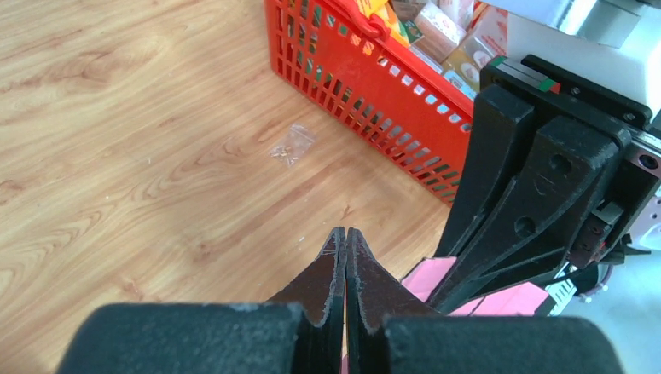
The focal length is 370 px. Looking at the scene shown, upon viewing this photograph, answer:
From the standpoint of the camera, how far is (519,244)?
0.483 ft

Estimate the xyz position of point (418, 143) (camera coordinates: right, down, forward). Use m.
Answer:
(0.113, -0.056, 0.468)

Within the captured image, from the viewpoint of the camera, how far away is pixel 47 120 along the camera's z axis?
464mm

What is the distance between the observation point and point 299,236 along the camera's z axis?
0.501 meters

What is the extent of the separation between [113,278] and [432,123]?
0.407 metres

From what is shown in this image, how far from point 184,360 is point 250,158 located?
49.4cm

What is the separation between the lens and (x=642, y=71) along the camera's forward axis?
10.6cm

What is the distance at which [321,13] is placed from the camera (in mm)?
360

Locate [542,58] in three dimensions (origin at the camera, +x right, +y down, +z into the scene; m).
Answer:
(0.081, -0.049, 0.137)

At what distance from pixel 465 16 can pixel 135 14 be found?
0.467m

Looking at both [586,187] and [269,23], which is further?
[269,23]

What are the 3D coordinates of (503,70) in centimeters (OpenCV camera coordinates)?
(6.8, -4.6, 14.1)

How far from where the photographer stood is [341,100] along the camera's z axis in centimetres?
48.6

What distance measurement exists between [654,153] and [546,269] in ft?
0.296

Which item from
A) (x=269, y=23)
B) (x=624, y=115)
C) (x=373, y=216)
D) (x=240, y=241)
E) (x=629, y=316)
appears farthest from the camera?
(x=629, y=316)

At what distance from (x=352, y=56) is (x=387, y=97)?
60mm

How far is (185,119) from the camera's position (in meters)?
0.505

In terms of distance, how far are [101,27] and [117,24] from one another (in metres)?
0.020

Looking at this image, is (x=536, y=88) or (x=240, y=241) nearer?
(x=536, y=88)

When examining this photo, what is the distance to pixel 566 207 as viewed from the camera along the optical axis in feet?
0.421

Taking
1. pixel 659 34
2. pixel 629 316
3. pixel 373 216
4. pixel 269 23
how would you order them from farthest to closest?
pixel 629 316 > pixel 373 216 > pixel 269 23 > pixel 659 34

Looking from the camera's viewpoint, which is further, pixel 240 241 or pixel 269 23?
pixel 240 241

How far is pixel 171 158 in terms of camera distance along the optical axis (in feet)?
1.599
